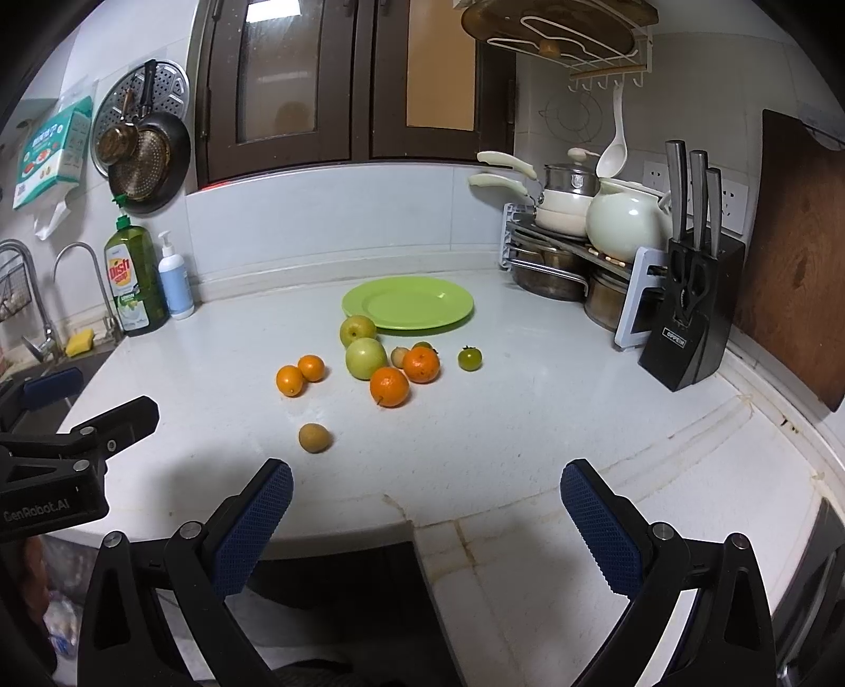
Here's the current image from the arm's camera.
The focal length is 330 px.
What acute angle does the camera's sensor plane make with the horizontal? 60°
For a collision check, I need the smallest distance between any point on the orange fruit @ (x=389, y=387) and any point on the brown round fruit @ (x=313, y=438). 2.5 inches
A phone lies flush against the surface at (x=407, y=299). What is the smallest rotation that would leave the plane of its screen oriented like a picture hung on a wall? 88°
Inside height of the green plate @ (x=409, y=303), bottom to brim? 0.6 inches
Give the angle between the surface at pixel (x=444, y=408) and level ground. 0°
